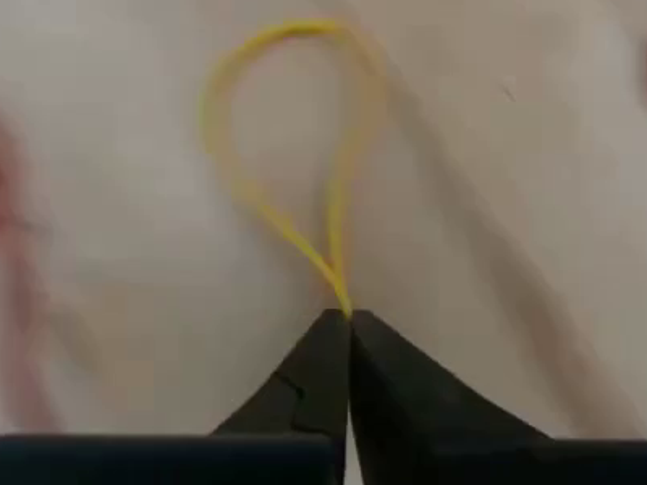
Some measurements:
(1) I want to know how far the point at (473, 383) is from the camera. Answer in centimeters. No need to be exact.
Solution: about 11 cm
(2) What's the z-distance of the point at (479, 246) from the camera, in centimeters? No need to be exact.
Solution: about 11 cm
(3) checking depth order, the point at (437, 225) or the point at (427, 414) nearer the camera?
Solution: the point at (427, 414)
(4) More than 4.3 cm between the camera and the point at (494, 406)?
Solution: yes
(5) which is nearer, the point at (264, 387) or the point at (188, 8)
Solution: the point at (264, 387)
